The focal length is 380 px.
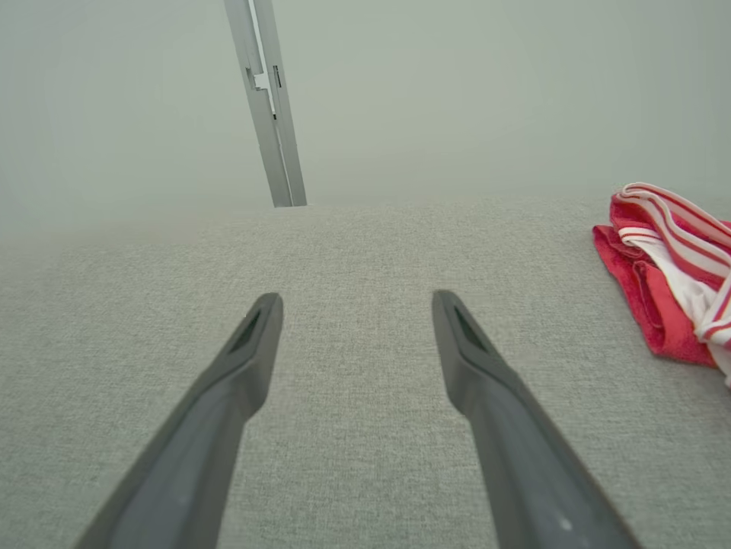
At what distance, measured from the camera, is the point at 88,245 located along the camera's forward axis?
0.410 metres

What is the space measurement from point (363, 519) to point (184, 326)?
18.2 centimetres

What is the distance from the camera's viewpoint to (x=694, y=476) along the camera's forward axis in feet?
0.561

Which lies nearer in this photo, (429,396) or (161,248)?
(429,396)

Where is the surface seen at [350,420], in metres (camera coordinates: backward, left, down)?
(-0.201, 0.008, 0.078)

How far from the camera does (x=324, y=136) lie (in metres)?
0.702

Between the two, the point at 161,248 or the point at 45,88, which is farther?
the point at 45,88

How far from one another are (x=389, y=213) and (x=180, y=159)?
1.802 ft

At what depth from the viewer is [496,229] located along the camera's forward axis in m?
0.358

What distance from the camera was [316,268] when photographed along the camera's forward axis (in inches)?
12.59

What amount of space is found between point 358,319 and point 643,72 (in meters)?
0.677

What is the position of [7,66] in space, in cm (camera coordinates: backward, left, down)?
(-65.7, 69.4, -40.5)

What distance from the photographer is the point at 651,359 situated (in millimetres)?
223

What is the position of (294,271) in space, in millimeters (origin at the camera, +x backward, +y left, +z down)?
(-318, 60, -3)

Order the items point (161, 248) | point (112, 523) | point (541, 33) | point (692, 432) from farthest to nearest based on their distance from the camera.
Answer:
point (541, 33), point (161, 248), point (692, 432), point (112, 523)

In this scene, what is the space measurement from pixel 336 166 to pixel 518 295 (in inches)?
21.21

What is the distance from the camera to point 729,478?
0.555 feet

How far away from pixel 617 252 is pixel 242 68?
0.639 m

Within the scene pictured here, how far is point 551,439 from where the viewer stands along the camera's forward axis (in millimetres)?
67

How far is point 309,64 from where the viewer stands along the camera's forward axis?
25.05 inches

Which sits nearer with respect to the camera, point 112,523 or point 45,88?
point 112,523

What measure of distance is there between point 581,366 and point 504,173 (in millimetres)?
570

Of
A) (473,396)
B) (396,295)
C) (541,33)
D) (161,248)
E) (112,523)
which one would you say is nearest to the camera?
(112,523)
